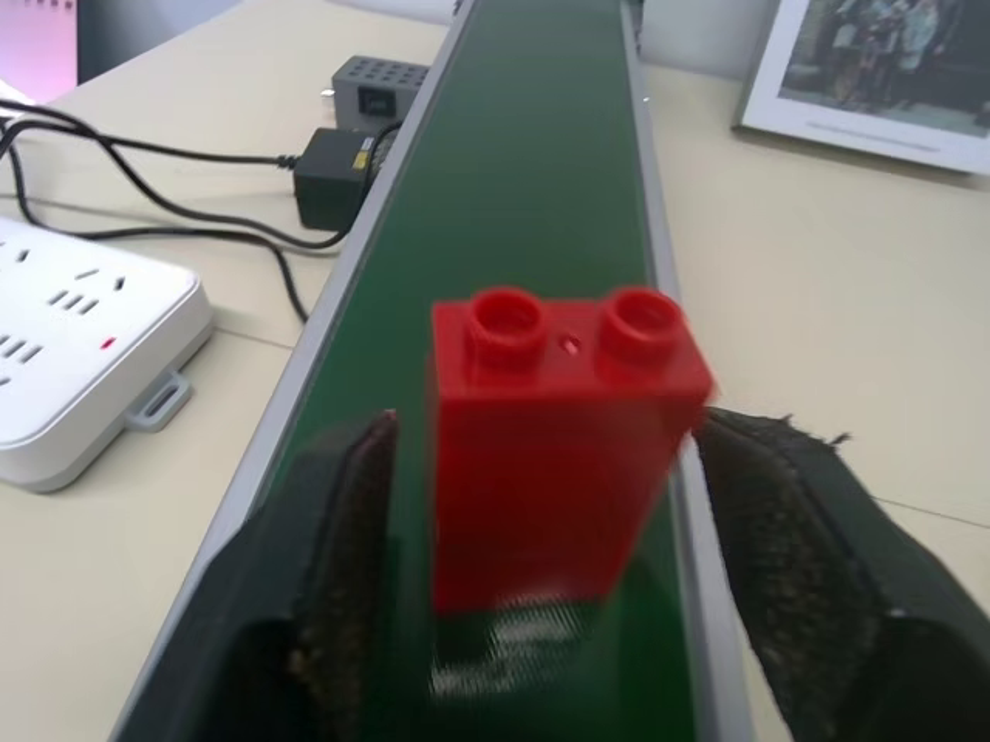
The width of the small red rectangular plastic block at pixel (559, 439) is 3.3 cm.
Seen from the camera, the dark green conveyor belt at pixel (526, 169) lies at a depth of 22.0 cm.
Between the dark green conveyor belt at pixel (526, 169) and the small red rectangular plastic block at pixel (559, 439), the distance is 16.0 cm.
